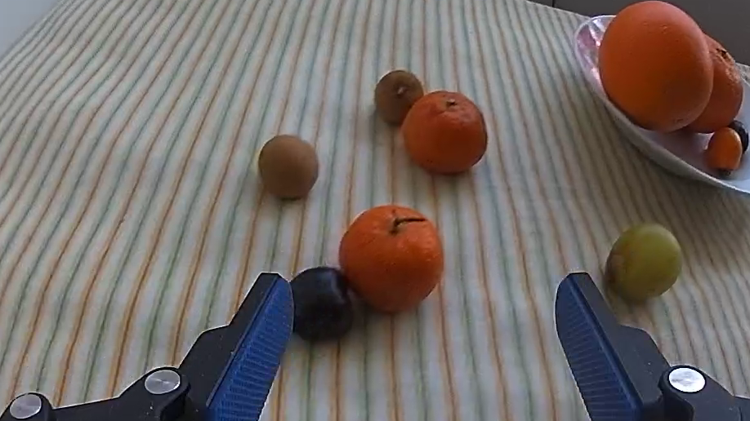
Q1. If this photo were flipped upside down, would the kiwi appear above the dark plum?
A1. no

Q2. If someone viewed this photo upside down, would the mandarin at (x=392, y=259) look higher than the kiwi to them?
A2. yes

